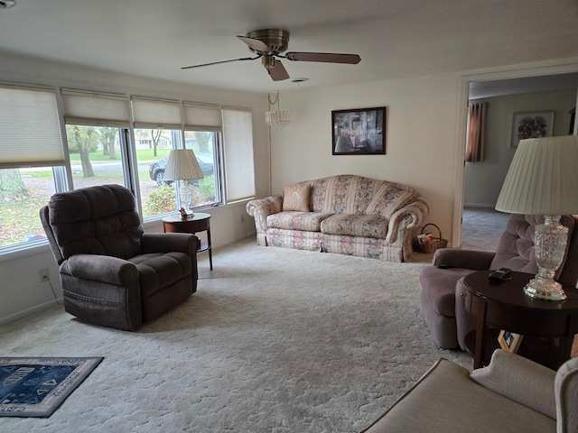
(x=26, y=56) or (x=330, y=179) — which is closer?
(x=26, y=56)

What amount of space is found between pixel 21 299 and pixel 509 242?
411 cm

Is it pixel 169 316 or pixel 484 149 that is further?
pixel 484 149

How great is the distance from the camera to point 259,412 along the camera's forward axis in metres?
1.98

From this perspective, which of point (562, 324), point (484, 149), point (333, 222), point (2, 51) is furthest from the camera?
point (484, 149)

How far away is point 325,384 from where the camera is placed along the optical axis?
7.24 feet

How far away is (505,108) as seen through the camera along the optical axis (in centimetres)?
777

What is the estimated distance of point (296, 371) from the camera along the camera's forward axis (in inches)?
92.3

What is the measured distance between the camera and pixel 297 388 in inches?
85.7

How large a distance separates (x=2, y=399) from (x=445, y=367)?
2.50 meters

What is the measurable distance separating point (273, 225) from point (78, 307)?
9.30ft

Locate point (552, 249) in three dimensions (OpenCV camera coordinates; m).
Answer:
(1.30, 0.16, 1.80)

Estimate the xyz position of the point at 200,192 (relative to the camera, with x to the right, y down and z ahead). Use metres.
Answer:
(-1.31, -0.35, 5.36)

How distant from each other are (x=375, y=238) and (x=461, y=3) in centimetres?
291

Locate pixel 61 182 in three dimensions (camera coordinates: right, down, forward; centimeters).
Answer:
(-229, -34, 368)

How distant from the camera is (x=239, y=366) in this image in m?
2.41

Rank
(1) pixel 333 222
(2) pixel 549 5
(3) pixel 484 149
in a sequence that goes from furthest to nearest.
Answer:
(3) pixel 484 149
(1) pixel 333 222
(2) pixel 549 5

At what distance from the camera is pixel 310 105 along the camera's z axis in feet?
19.3

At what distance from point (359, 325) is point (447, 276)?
0.78 m

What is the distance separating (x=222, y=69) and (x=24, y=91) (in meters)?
1.86

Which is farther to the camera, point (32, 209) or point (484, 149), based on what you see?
point (484, 149)

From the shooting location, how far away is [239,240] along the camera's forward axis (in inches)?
232

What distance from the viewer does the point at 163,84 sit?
15.0 feet
